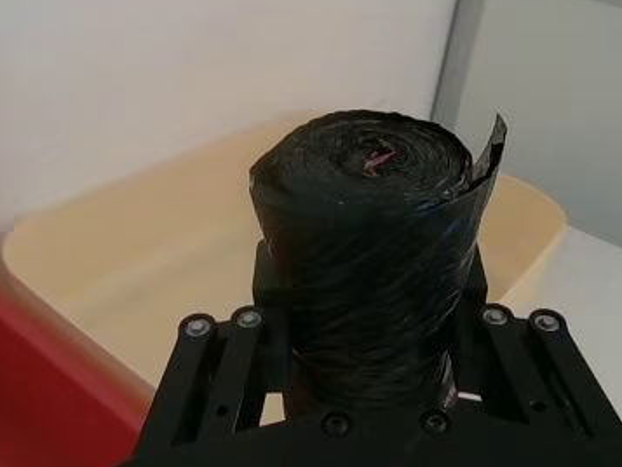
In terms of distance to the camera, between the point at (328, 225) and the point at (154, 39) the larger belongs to the point at (154, 39).
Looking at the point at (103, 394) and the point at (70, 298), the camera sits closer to the point at (103, 394).
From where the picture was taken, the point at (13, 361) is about 38.4cm away.
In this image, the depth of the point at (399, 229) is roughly 14.7cm.
